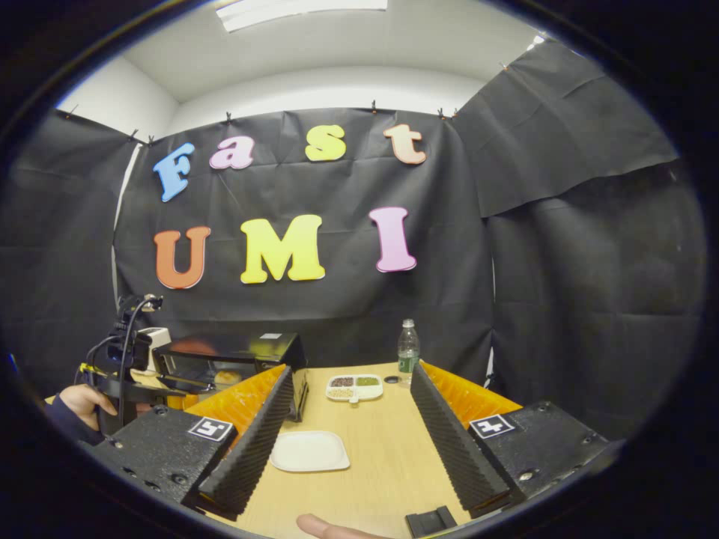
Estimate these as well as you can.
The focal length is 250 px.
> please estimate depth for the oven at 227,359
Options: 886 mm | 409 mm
409 mm
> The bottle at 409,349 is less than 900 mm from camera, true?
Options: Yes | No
Yes
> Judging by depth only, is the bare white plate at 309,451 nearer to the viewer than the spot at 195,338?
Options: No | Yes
Yes
